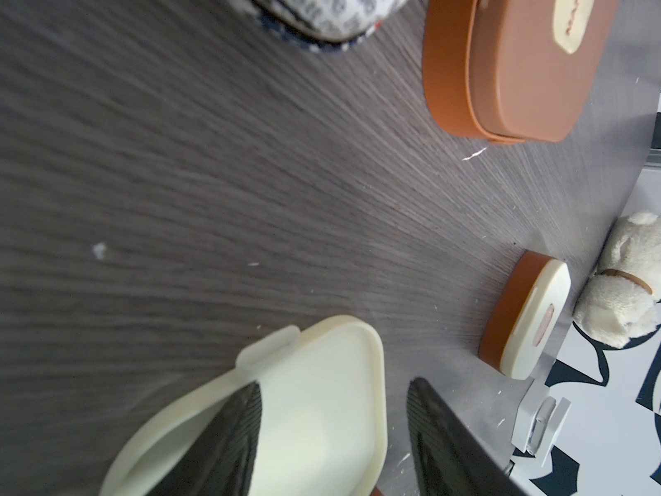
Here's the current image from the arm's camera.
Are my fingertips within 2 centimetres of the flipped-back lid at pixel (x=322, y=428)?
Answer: no
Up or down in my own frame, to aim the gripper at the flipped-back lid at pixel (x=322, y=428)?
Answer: down
